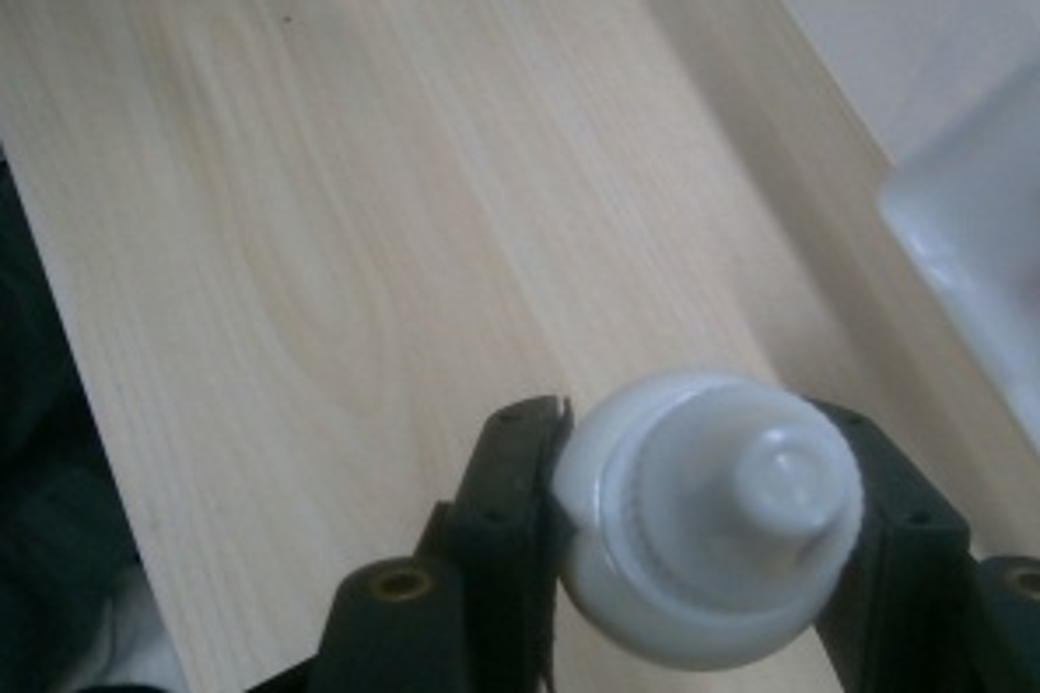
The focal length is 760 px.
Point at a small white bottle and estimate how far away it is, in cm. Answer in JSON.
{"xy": [709, 488], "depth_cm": 7.1}
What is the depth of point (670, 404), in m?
0.081
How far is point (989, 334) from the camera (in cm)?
13.6
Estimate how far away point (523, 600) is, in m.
0.075
